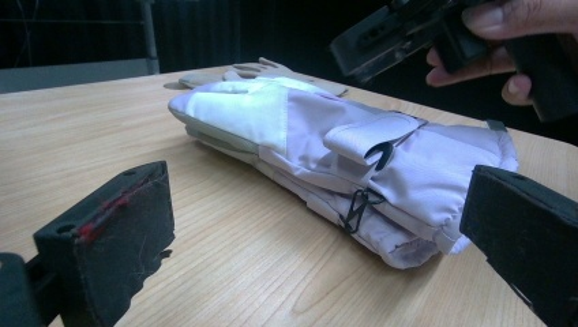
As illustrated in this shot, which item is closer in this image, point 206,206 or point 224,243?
point 224,243

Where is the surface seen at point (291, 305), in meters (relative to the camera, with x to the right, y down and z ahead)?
(0.001, 0.071, 0.147)

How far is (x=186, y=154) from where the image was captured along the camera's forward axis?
277 millimetres

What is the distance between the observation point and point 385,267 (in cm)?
17.4

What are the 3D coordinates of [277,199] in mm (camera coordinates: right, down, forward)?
(-9, 27, 226)

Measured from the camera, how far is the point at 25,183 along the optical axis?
8.66 inches

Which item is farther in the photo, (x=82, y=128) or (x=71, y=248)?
(x=82, y=128)

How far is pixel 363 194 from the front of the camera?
182mm

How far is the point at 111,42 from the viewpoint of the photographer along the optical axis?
155.0cm

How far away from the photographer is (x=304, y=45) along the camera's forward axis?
127.6 centimetres

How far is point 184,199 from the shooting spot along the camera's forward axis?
8.55 inches

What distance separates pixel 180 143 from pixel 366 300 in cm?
22.6

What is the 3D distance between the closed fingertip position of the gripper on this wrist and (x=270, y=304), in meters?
0.074

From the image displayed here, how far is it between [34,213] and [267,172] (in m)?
0.159

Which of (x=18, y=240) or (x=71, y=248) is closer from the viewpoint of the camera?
(x=71, y=248)

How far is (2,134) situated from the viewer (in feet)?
0.938

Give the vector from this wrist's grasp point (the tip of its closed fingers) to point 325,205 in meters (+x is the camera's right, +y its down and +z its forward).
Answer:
(0.015, 0.021, 0.091)

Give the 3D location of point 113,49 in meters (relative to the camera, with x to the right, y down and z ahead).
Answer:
(-0.941, -0.613, 1.576)

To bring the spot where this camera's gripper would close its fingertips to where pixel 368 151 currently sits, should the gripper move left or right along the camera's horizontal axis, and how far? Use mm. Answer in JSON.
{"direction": "right", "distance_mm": 39}

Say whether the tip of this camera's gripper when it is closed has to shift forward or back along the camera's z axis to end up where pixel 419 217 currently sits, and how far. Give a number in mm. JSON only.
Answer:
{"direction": "forward", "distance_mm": 44}

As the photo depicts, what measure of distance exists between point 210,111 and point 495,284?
223mm

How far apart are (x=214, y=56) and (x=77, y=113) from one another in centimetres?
137.9

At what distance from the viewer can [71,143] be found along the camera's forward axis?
0.918ft

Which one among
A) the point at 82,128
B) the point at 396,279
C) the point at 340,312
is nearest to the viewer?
the point at 340,312

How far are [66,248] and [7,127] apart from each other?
356 mm

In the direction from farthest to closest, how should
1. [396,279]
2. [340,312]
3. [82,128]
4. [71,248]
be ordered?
[82,128] → [396,279] → [340,312] → [71,248]

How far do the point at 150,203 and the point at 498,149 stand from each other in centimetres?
20.3
